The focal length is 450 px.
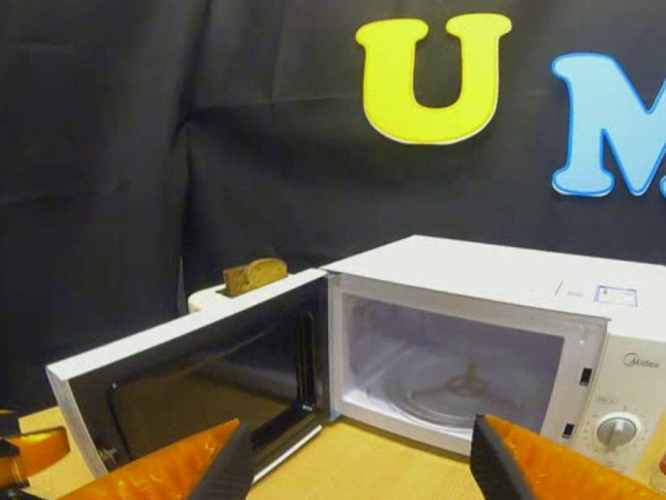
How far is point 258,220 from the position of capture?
1084mm

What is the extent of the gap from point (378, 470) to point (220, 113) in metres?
1.051

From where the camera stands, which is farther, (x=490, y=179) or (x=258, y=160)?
(x=258, y=160)

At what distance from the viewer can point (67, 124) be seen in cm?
104.6

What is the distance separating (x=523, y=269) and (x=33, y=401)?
1320 mm

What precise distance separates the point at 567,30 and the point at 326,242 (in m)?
0.752

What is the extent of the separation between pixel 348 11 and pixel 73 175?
876 mm

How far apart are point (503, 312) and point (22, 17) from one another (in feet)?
4.857

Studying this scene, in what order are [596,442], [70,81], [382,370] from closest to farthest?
[596,442] < [382,370] < [70,81]

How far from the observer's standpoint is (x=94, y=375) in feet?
0.975

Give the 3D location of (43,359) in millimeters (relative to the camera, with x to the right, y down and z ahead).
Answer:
(-876, 371, 1084)

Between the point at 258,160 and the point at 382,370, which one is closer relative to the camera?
the point at 382,370

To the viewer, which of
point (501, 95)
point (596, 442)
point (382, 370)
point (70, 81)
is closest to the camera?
point (596, 442)

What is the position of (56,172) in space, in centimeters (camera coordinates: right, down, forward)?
(-78.0, -24.2, 105.1)

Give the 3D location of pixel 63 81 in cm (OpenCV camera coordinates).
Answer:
(-79.7, -55.0, 103.1)

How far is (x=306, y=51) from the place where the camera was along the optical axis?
1.002m

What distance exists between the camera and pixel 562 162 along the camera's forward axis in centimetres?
73.8

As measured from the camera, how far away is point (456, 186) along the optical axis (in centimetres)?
86.4

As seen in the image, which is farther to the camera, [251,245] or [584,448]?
[251,245]

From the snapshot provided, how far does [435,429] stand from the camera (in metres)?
0.516

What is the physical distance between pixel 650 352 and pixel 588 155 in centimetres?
53.4

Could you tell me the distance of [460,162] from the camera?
85.3 cm

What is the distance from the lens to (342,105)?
0.965 metres
